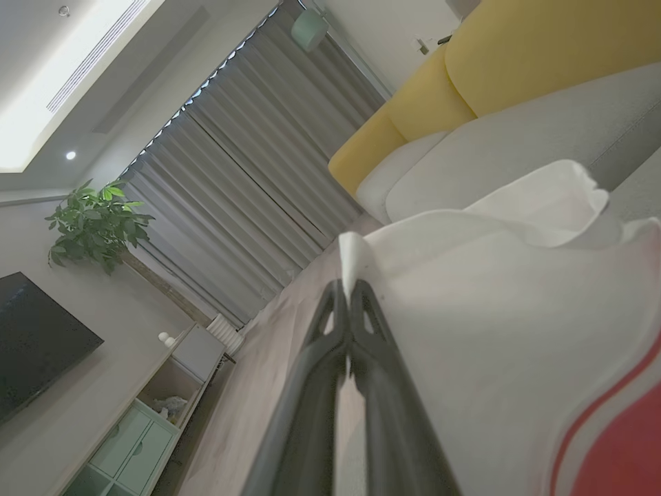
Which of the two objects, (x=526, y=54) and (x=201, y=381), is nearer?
(x=526, y=54)

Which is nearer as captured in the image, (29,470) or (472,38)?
(472,38)

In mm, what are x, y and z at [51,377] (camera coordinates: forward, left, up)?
(1874, 1567, -726)

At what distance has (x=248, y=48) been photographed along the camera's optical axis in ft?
11.166

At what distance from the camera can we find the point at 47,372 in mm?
1874

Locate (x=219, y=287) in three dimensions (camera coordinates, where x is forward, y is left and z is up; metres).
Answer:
(3.851, 1.255, -0.451)

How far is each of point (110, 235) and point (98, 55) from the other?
4.592 feet

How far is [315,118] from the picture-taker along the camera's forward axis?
354.6 centimetres

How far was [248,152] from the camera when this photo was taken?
141.27 inches

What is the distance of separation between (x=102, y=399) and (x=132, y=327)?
0.743 metres

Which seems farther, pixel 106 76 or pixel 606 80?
pixel 106 76

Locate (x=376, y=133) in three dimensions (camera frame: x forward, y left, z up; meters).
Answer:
(2.759, -0.376, 0.935)

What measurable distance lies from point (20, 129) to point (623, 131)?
366.8 centimetres

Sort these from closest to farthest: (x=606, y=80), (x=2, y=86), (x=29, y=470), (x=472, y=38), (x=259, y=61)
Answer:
(x=606, y=80), (x=472, y=38), (x=29, y=470), (x=2, y=86), (x=259, y=61)

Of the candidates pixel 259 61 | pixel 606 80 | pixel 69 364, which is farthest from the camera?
pixel 259 61

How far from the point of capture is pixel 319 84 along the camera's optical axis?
11.435ft

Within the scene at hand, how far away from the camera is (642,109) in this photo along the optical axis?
21.19 inches

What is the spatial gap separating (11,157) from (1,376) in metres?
1.841

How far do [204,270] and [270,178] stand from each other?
1.270m

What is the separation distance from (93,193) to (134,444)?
7.272 ft

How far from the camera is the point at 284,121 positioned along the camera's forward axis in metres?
3.542

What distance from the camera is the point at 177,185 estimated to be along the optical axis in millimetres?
3628

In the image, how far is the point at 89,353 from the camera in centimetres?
218.1
